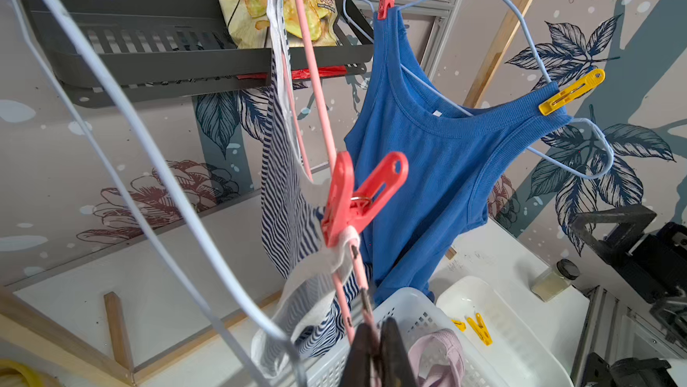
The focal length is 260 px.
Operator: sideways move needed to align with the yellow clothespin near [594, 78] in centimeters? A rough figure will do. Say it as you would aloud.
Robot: right by twenty-one centimetres
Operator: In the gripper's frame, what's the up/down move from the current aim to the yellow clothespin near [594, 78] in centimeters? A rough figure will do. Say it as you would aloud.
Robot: up by six centimetres
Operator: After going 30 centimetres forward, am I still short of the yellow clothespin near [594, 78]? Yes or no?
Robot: no
